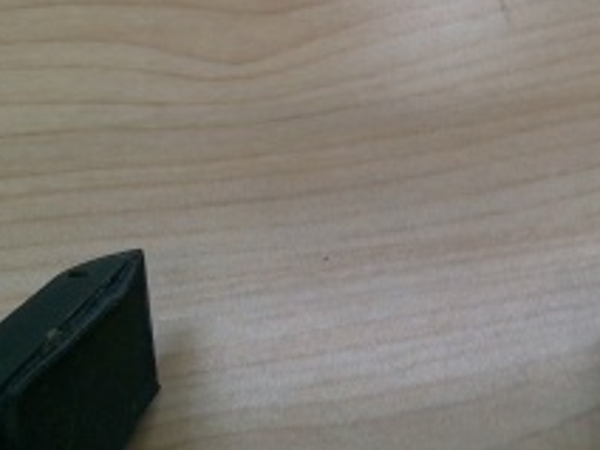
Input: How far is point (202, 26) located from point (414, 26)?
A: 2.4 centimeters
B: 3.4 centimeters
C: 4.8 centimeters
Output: C
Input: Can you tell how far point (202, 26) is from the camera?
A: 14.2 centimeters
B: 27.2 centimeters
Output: A
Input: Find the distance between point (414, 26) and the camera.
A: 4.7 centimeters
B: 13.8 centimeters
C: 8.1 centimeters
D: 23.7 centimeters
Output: B
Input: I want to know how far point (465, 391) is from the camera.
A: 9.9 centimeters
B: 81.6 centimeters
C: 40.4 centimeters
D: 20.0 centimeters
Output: A
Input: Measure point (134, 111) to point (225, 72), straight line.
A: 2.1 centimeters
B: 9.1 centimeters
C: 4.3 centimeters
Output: A
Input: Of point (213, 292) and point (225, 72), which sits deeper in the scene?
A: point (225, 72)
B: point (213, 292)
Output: A
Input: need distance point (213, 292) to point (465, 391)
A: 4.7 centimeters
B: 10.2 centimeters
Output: A
